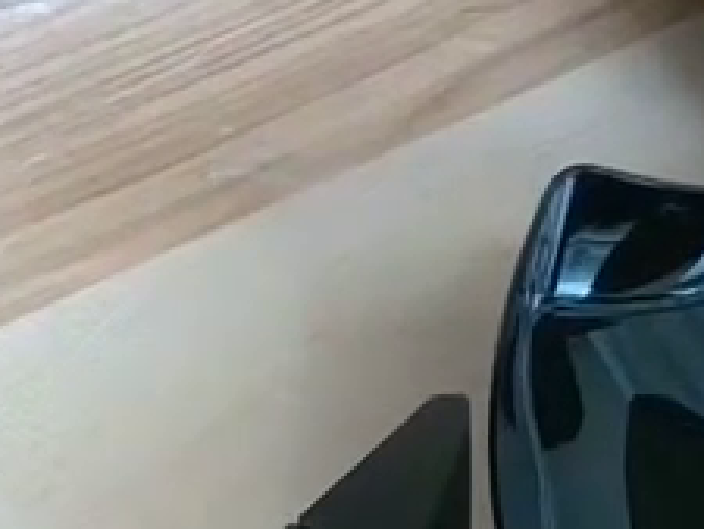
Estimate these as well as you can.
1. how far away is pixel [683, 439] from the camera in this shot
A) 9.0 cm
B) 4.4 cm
A
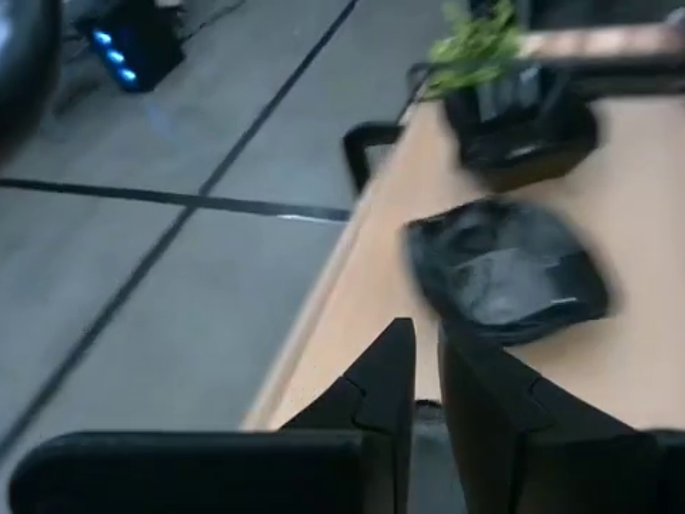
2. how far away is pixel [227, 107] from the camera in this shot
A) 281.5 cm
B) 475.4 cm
A
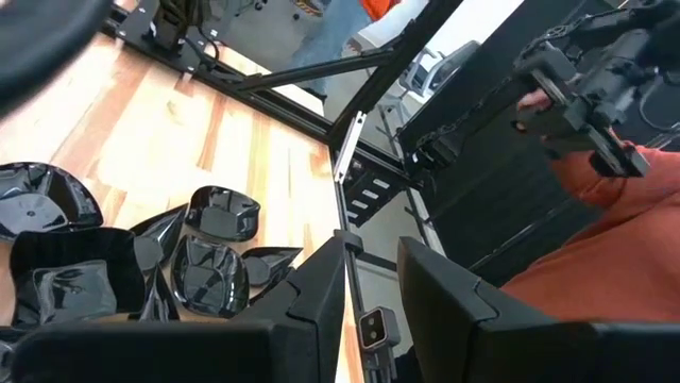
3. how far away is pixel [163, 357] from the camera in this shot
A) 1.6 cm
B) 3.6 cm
B
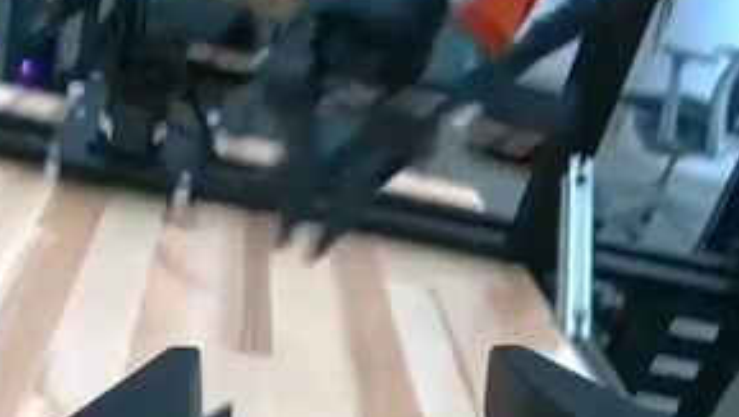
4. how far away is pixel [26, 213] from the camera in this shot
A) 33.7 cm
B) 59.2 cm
B
